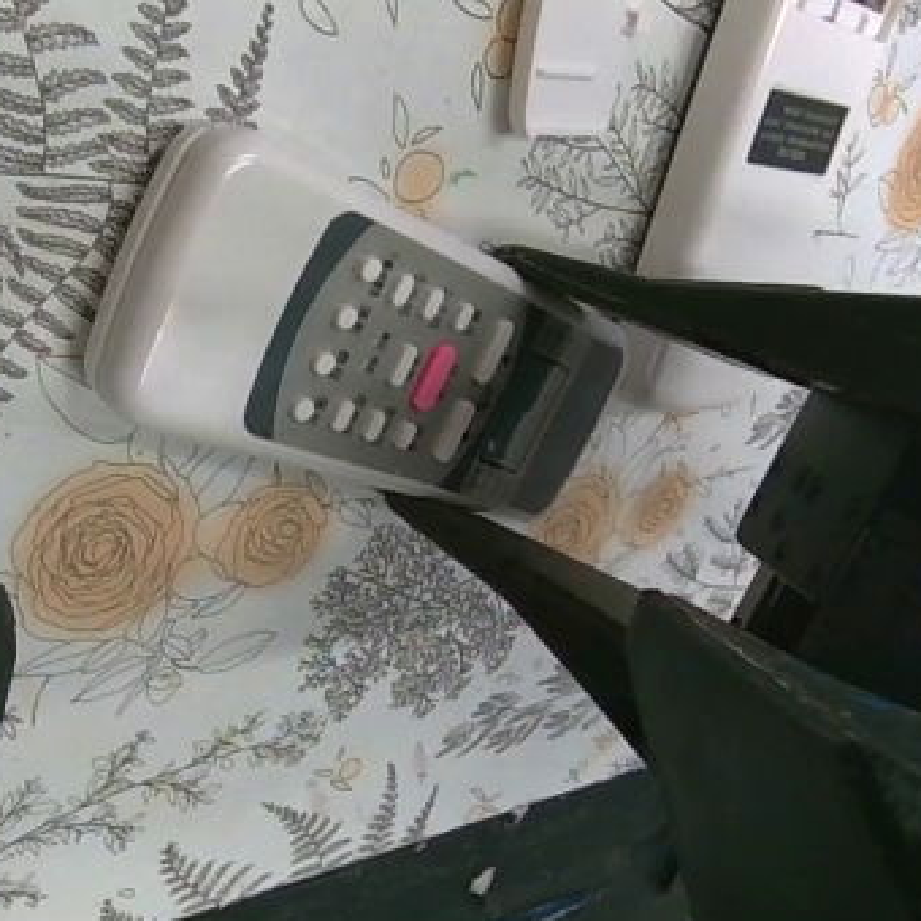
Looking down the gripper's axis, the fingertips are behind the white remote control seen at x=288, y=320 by 2.5 inches.
